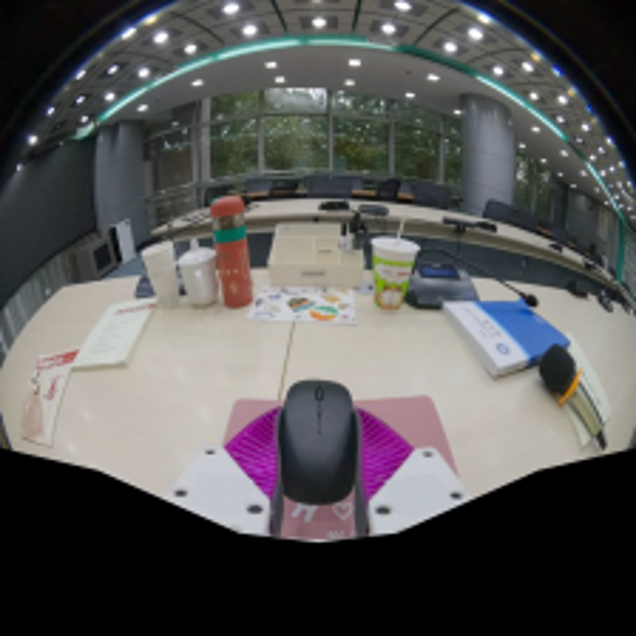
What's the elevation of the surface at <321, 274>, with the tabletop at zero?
~0.031 metres
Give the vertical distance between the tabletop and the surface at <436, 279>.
~0.041 metres
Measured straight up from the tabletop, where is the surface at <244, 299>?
~0.016 metres
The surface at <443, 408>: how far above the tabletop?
~0.000 metres
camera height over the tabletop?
~0.255 metres
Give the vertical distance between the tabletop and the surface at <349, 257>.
~0.063 metres
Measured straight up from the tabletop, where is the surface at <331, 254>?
~0.066 metres
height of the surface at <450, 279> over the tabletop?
~0.042 metres
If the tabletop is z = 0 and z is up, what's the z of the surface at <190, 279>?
~0.071 metres
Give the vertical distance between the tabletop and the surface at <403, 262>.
~0.109 metres
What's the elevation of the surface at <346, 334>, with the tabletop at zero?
~0.000 metres
